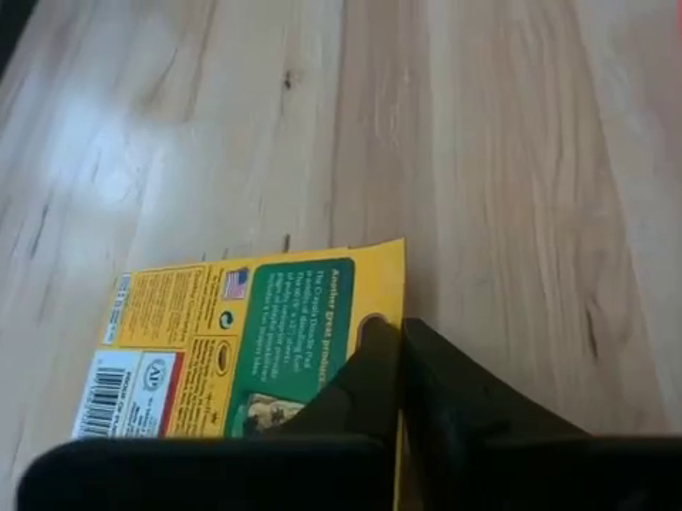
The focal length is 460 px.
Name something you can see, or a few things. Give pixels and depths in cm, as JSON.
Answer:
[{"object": "green panel", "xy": [243, 348], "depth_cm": 11.8}]

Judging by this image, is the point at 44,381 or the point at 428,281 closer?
the point at 428,281

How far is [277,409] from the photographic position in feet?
0.351

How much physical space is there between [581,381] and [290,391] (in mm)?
63

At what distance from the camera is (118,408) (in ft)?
0.444

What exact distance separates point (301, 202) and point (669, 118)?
0.099 meters

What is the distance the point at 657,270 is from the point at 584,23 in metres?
0.073

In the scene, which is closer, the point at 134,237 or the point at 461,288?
the point at 461,288

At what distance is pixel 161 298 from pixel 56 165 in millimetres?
146

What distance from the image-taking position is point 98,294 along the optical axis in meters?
0.178

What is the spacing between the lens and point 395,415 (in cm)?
6.4

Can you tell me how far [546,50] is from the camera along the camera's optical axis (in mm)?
121

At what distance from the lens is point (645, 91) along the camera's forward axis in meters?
0.108

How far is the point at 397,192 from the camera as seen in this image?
0.128 meters

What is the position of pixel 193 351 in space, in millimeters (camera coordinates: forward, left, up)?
(127, 40, -26)

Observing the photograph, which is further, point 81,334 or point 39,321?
point 39,321

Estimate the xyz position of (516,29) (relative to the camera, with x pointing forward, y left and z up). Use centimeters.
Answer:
(12.9, -5.0, 6.5)

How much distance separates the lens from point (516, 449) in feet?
0.152
